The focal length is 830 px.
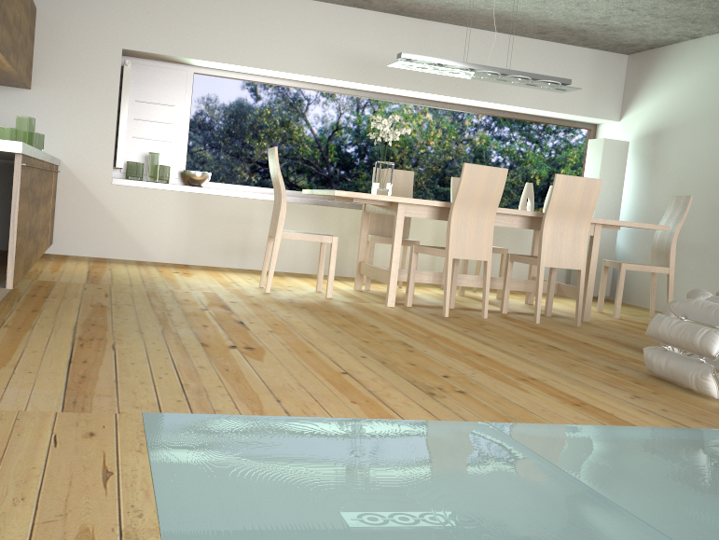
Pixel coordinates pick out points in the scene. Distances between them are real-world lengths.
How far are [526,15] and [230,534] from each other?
6431mm

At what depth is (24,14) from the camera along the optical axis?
592 centimetres

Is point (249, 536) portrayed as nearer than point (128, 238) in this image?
Yes

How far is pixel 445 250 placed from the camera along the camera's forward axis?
5.51m

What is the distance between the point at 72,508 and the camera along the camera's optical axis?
1.64m

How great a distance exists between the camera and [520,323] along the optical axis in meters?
5.57

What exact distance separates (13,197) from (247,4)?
387 cm

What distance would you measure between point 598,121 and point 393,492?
24.1ft

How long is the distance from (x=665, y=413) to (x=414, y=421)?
112cm

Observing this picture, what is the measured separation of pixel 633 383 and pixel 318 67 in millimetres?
4677

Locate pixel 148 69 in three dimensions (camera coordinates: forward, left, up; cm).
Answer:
(738, 189, 180)

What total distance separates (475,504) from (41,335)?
7.12 ft

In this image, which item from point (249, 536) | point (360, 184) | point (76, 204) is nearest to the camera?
point (249, 536)

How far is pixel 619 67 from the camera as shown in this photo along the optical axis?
27.4 ft

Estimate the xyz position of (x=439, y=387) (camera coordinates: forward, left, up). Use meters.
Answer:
(3.21, -0.31, -0.45)

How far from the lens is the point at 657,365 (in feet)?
12.7

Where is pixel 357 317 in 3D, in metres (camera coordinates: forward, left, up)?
(4.98, 0.01, -0.29)

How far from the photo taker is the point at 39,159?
4.99 m

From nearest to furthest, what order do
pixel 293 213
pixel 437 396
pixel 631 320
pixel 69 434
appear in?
pixel 69 434 < pixel 437 396 < pixel 631 320 < pixel 293 213

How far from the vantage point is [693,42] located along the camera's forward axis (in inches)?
293

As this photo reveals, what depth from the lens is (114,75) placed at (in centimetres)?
696

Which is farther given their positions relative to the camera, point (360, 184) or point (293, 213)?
point (360, 184)

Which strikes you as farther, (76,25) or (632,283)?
(632,283)
